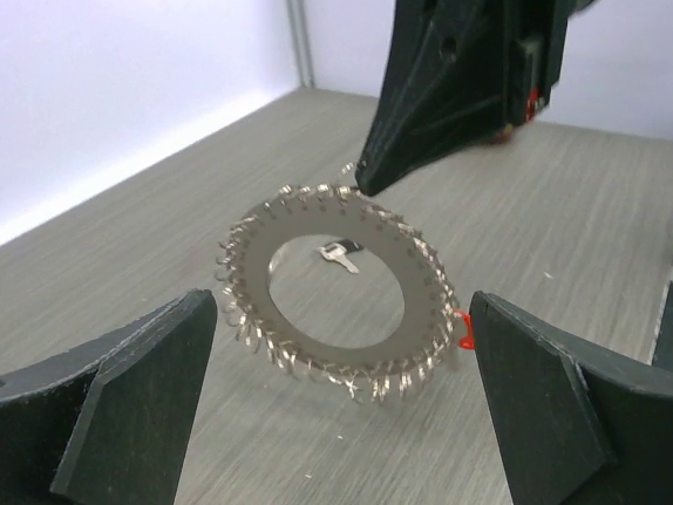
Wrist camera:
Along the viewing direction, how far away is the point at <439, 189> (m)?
about 0.576 m
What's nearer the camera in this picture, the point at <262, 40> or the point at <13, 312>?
the point at <13, 312>
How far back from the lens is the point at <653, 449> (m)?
about 0.060 m
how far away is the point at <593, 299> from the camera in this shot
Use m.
about 0.404 m
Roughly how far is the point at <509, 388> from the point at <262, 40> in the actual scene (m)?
about 0.894 m
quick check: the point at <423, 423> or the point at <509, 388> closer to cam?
the point at <509, 388>
